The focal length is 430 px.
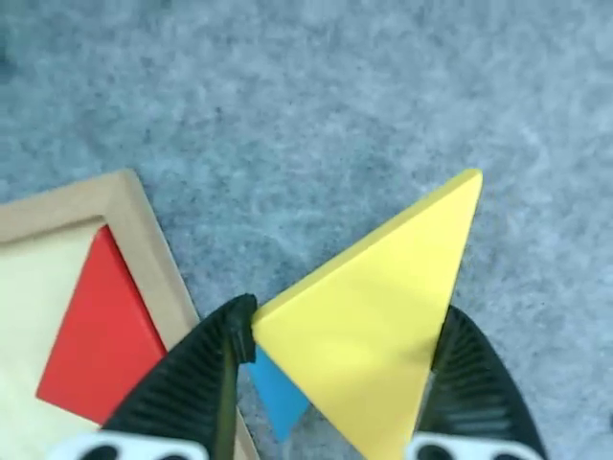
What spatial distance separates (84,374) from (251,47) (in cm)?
11.2

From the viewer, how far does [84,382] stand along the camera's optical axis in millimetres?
139

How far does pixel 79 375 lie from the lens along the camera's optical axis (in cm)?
13.8

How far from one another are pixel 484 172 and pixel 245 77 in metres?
0.070

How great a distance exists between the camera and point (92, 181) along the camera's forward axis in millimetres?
117

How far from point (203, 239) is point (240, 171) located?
2.5cm

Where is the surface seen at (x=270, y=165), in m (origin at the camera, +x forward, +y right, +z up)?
(0.122, -0.013, 0.018)

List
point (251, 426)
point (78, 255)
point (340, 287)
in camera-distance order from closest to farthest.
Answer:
1. point (340, 287)
2. point (78, 255)
3. point (251, 426)

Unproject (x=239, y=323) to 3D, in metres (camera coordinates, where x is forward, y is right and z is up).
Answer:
(0.104, -0.019, -0.022)

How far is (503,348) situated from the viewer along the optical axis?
139 mm

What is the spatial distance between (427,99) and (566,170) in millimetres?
43

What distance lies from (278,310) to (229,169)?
4.4cm

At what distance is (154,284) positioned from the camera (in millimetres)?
127

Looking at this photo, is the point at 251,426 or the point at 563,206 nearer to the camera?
the point at 563,206

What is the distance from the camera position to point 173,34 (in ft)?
0.367

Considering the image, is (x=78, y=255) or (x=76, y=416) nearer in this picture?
(x=78, y=255)

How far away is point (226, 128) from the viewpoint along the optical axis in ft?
0.392

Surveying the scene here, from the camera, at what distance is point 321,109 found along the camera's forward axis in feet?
0.382

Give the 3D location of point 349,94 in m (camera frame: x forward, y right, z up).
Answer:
(0.115, 0.008, 0.036)

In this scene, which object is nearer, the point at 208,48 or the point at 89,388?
the point at 208,48

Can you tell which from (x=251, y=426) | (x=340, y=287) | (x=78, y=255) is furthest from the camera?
(x=251, y=426)

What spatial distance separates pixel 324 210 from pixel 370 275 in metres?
0.029

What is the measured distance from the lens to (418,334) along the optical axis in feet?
0.361
